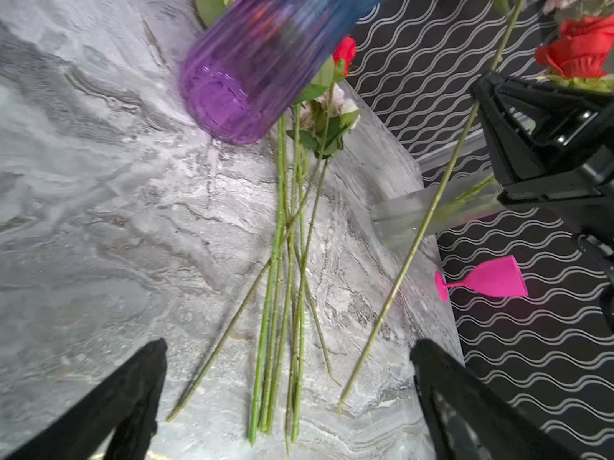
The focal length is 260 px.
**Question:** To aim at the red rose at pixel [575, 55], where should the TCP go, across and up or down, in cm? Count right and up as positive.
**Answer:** (29.7, 10.7)

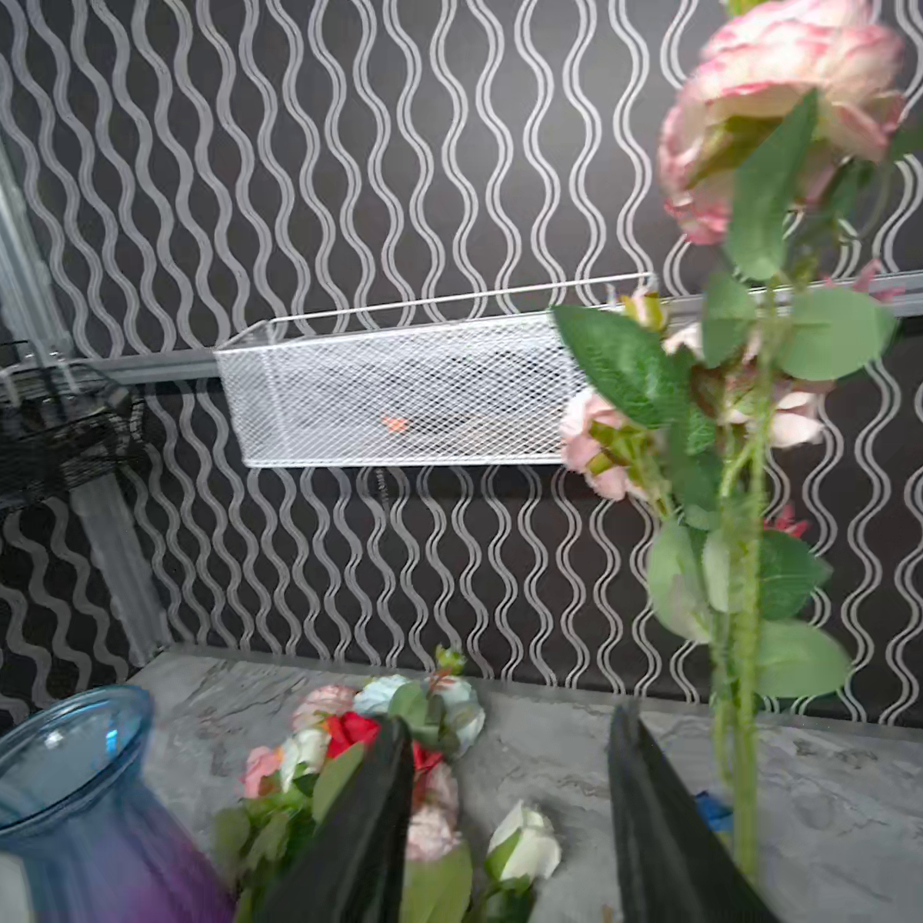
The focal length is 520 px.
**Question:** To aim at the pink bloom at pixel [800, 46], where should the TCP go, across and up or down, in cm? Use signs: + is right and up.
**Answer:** (9.3, 12.0)

